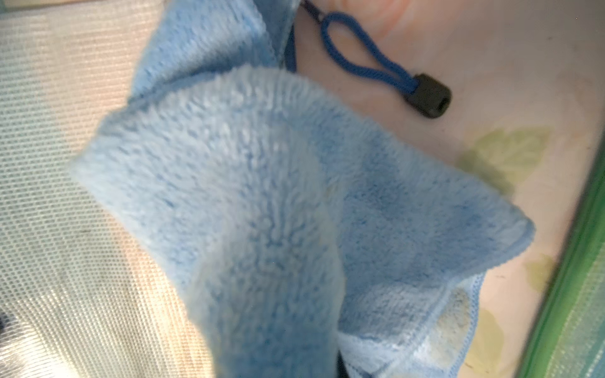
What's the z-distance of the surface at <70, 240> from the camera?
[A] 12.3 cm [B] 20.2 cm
[A] 12.3 cm

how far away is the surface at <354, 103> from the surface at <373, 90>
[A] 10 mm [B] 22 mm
[A] 10 mm

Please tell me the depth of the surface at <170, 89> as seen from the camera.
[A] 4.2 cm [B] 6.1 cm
[B] 6.1 cm

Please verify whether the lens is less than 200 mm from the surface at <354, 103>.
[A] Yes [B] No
[A] Yes

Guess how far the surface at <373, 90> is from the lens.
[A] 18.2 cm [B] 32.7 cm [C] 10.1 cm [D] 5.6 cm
[C] 10.1 cm

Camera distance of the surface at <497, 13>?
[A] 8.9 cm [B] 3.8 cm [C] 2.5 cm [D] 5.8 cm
[A] 8.9 cm

